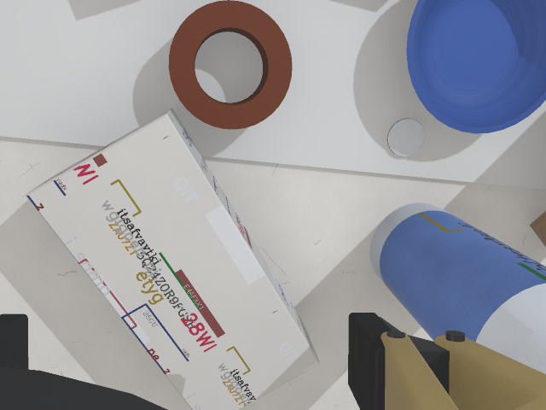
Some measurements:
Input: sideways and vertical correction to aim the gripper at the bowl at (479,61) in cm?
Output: 13.1 to the right and 11.5 up
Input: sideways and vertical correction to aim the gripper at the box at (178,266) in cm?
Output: 1.4 to the left and 1.7 up
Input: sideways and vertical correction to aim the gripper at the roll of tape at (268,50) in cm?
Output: 2.5 to the right and 11.0 up
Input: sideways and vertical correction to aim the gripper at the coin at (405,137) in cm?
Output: 9.7 to the right and 7.8 up
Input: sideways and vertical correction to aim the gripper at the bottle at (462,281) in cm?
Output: 9.9 to the right and 1.5 up
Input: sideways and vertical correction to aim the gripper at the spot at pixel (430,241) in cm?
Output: 9.9 to the right and 2.7 up
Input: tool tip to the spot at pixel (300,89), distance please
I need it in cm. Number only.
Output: 13.5
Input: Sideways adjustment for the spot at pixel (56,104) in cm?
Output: 7.1 to the left
